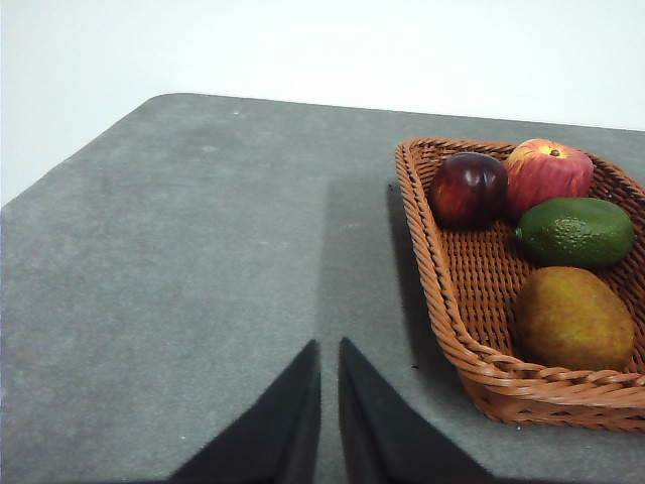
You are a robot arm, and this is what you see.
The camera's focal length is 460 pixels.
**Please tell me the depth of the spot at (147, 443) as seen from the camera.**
22.1 cm

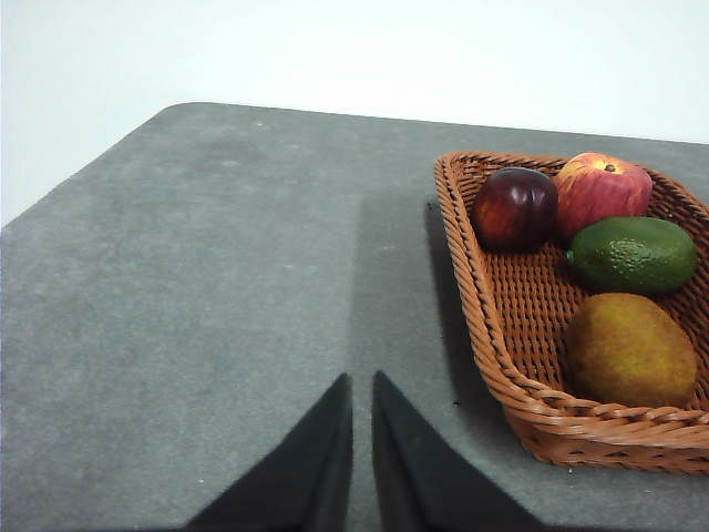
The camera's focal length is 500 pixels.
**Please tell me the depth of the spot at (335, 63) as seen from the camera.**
67.3 cm

